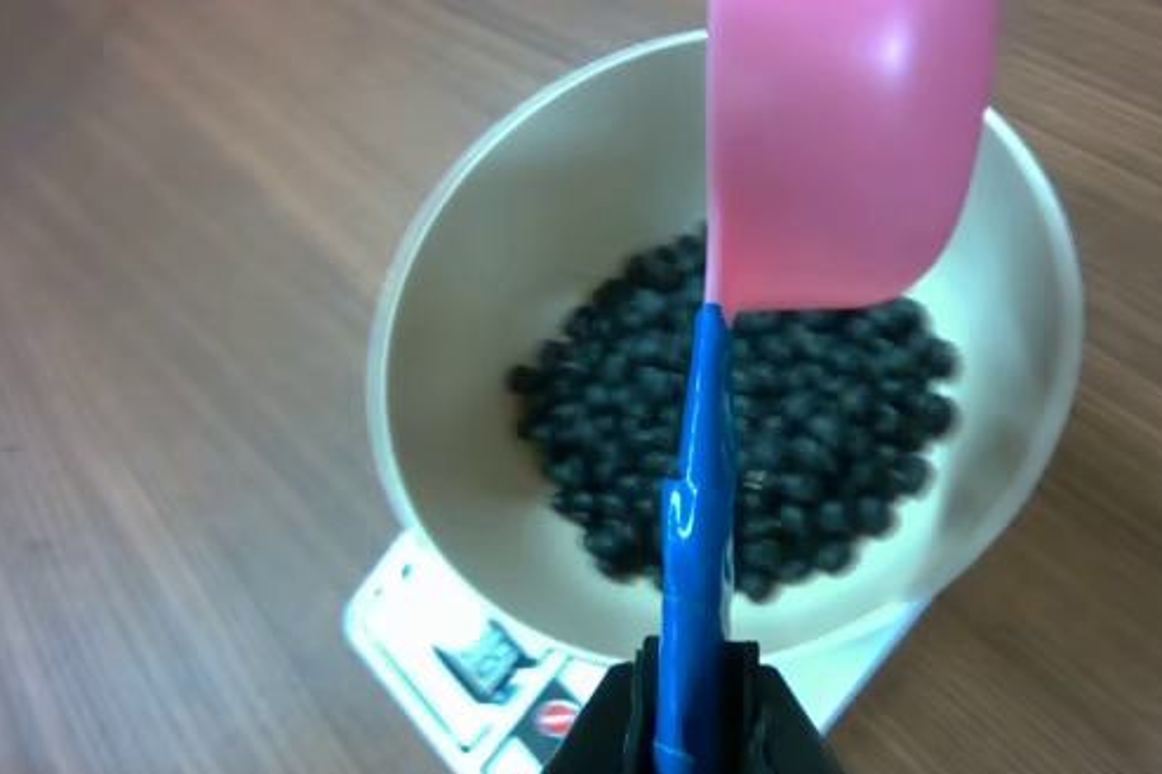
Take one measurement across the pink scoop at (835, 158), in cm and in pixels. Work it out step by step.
Physical size ≈ 3.7 cm
Opposite edges: (710, 158), (971, 160)
Size in the image = √((971 - 710)² + (160 - 158)²) = 261 px
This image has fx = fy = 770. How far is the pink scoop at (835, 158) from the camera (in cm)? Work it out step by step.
Distance = focal length · physical size / size in the image = 770 · 3.7 / 261 = 10.9 cm
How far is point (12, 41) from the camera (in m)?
0.500
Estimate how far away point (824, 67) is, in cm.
10.1
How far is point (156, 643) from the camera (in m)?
0.312
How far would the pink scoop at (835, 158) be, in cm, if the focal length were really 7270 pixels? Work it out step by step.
Distance = focal length · physical size / size in the image = 7270 · 3.7 / 261 = 103.1 cm
